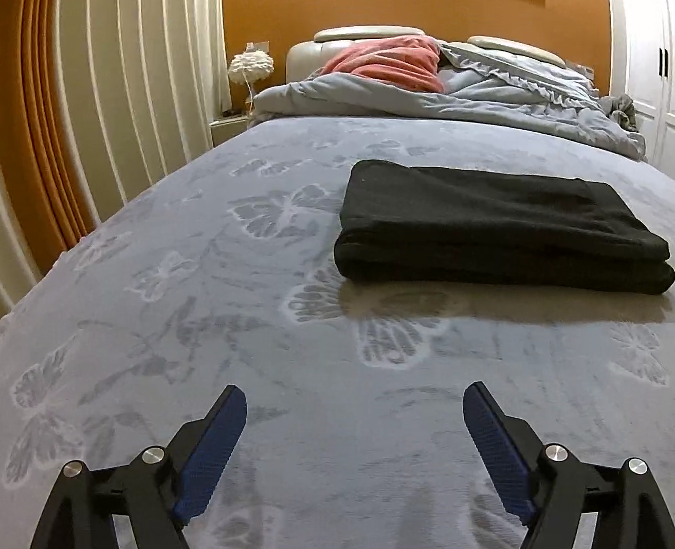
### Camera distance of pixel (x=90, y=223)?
91.9 centimetres.

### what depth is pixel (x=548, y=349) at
15.3 centimetres.

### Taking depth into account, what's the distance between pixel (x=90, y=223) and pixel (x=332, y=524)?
127.9 centimetres.

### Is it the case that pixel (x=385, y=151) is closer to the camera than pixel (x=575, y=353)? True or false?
False.

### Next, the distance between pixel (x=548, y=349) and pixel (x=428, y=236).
10.1 centimetres.

